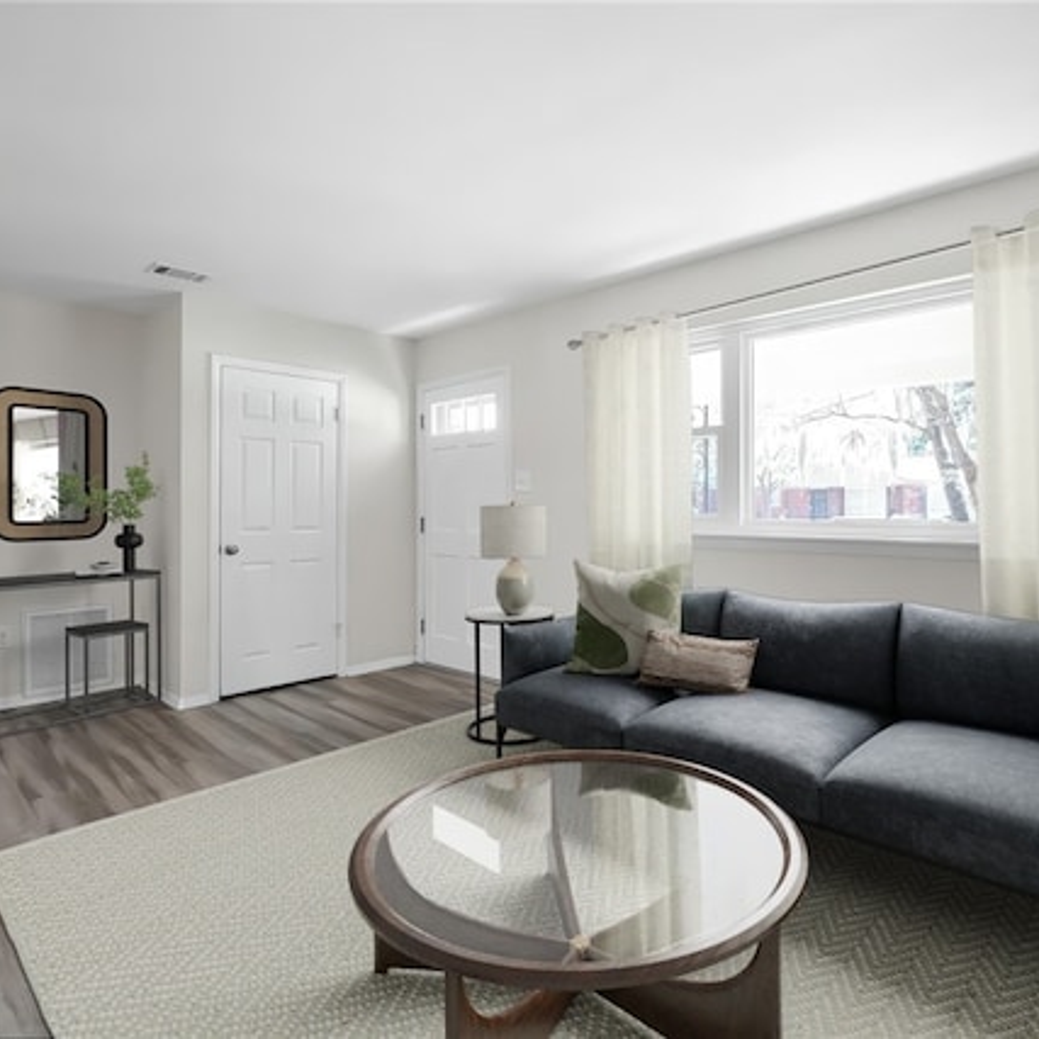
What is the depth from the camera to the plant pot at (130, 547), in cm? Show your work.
Opposite edges: (123, 524), (136, 570)
Physical size across the view ~ 29.0 cm
Size in pixels = sqrt((136 - 123)**2 + (570 - 524)**2) = 48 px
Focal length ~ 710 px
Depth = focal length * physical size / size in pixels = 710 * 29.0 / 48 = 429.0 cm
